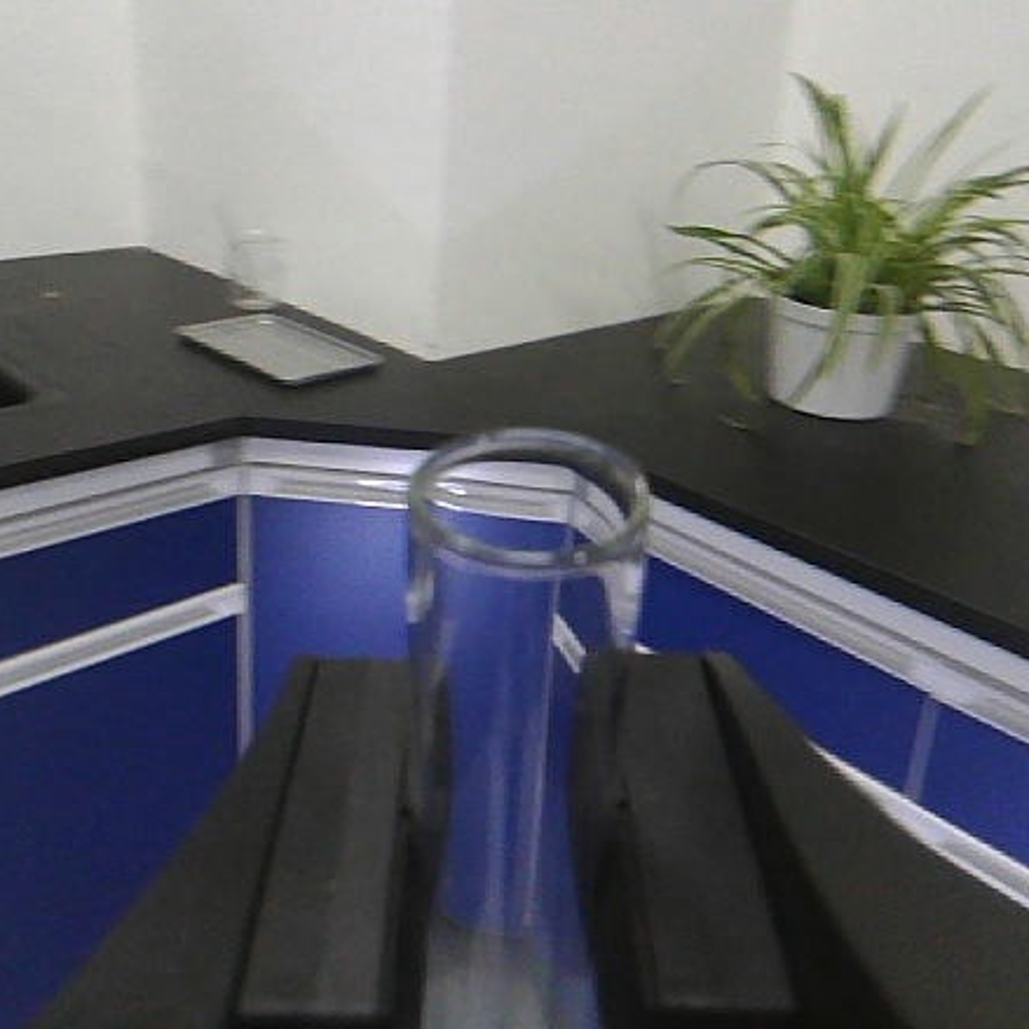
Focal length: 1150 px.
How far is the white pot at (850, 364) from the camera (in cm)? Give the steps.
Actual size ≈ 15.2 cm
Endpoints: (766, 352), (903, 372)
Apparent size = sqrt((903 - 766)^2 + (372 - 352)^2) = 138 px
Distance = focal length * actual size / apparent size = 1150 * 15.2 / 138 = 126.7 cm
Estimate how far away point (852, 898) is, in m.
0.073
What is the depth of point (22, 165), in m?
1.668
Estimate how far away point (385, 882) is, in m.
0.082
